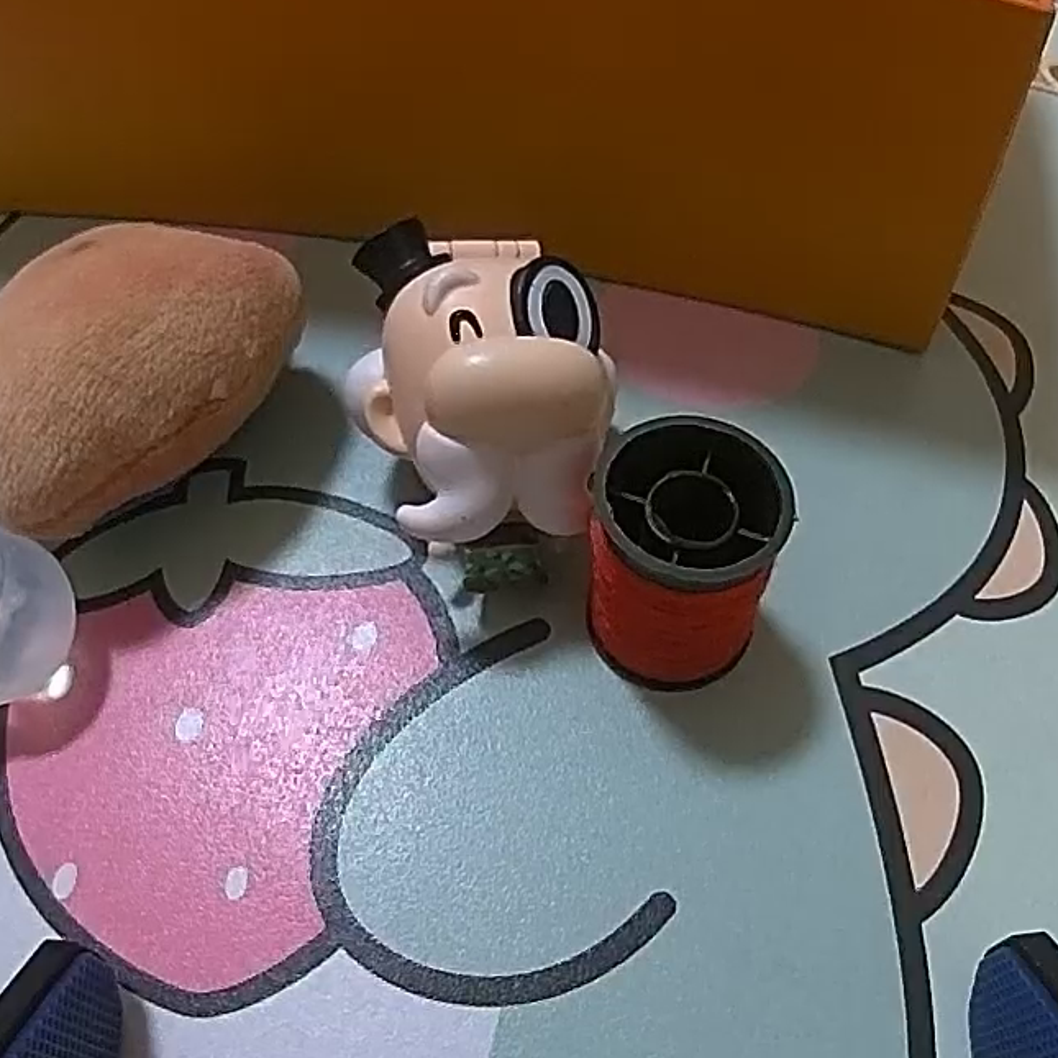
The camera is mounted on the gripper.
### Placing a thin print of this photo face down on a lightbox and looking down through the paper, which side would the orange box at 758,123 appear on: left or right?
left

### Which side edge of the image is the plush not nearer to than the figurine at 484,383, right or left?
right

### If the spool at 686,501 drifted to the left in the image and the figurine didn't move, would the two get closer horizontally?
yes

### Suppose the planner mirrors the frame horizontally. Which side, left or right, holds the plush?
right

